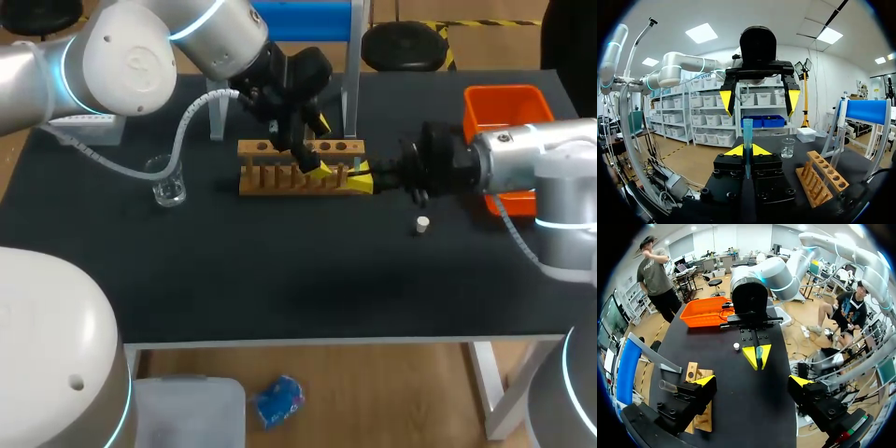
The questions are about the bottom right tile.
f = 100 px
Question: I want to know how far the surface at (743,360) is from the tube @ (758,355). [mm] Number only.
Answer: 234

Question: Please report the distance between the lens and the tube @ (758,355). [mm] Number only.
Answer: 163

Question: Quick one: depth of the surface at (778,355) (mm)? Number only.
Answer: 401

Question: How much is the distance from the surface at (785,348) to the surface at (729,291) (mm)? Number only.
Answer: 2238

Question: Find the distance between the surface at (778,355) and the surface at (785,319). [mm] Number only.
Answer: 1049

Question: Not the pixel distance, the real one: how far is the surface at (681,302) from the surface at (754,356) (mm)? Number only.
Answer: 2672

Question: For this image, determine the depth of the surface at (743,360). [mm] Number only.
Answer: 387

